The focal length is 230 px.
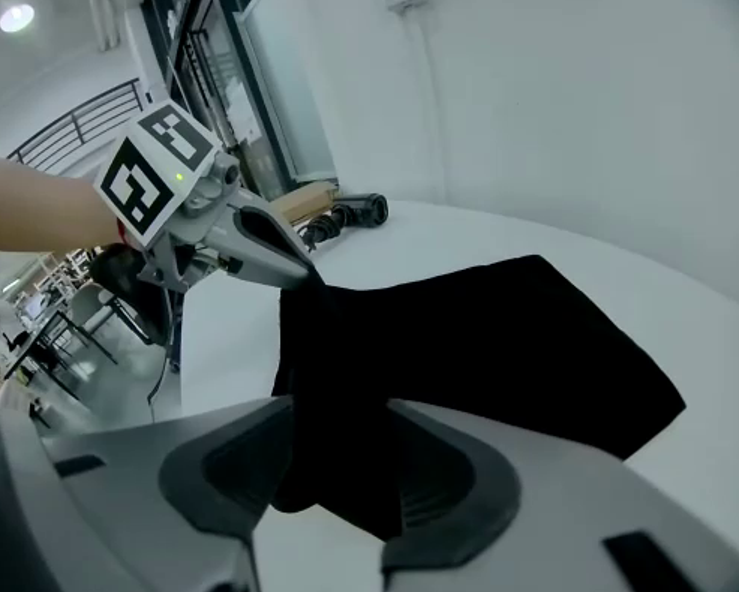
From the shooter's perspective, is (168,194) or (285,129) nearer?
(168,194)

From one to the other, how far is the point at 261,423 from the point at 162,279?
0.200 m

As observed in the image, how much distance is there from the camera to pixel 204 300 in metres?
0.411

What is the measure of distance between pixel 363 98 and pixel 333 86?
11.5 cm

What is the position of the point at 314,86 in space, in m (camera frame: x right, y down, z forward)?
(-0.150, -0.642, 0.523)

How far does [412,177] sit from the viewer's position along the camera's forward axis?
0.558 metres

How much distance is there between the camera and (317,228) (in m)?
0.419

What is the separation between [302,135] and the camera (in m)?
1.184

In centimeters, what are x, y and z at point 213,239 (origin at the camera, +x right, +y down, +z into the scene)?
(-11.5, -4.3, 14.2)

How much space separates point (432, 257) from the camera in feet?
1.160

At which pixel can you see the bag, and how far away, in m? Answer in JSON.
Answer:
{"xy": [496, 342], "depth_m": 0.209}

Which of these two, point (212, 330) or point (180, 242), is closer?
point (180, 242)

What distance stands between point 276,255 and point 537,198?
1.629 ft

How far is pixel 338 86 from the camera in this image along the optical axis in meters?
0.496

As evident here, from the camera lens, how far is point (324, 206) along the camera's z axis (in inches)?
27.46

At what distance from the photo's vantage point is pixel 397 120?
481 mm

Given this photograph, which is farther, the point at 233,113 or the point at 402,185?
the point at 233,113

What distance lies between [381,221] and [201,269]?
37.4 centimetres
